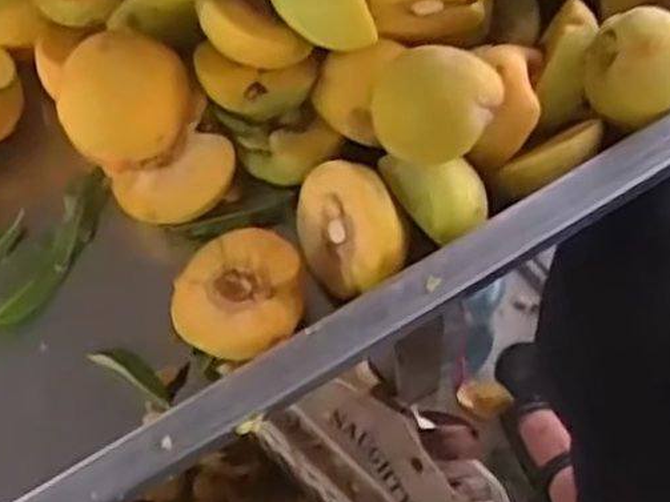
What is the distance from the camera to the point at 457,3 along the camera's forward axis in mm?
431

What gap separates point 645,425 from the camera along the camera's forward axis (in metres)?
0.433

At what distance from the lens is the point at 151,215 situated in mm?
450

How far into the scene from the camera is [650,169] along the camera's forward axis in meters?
0.405

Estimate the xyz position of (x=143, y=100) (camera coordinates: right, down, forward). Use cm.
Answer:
(-9.4, -7.3, 43.8)

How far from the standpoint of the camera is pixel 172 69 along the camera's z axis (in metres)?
0.437

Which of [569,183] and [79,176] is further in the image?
[79,176]

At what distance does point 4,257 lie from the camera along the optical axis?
18.36 inches

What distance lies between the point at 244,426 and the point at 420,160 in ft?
0.461

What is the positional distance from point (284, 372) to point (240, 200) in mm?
116

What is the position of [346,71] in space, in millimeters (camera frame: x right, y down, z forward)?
(6, -87, 440)

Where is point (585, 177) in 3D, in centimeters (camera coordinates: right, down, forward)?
(11.3, -3.3, 41.2)

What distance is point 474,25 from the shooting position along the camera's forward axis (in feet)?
1.463

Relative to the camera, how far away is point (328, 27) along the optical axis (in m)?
0.403

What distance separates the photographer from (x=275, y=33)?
42.0 centimetres

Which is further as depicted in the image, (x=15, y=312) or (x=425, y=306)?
(x=15, y=312)

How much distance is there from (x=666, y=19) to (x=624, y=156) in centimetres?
6.5

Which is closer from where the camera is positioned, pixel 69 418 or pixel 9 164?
pixel 69 418

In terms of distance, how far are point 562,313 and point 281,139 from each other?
168 mm

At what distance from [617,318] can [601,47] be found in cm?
12.8

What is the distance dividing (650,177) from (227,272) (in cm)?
19.6
